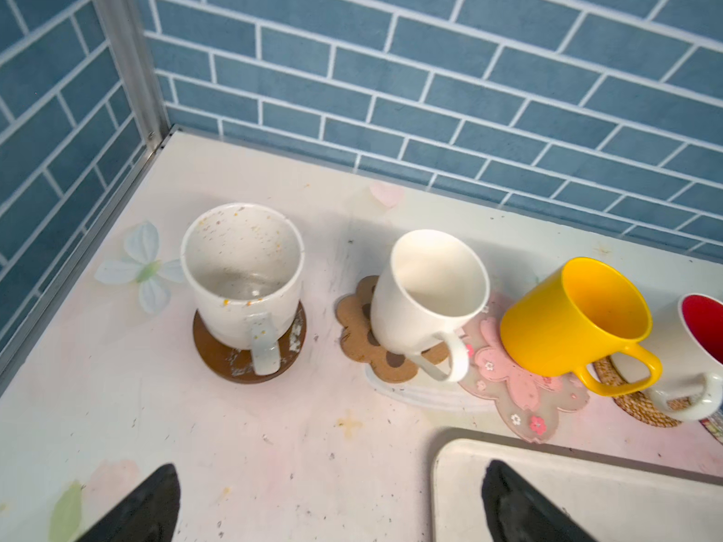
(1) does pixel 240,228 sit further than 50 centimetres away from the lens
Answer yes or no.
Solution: no
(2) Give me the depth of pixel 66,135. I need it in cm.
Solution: 32.5 centimetres
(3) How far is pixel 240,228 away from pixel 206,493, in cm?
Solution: 19.8 centimetres
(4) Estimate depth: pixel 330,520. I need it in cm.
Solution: 23.3 centimetres
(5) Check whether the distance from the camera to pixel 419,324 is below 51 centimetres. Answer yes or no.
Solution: yes
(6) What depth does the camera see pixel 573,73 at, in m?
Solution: 0.398 metres
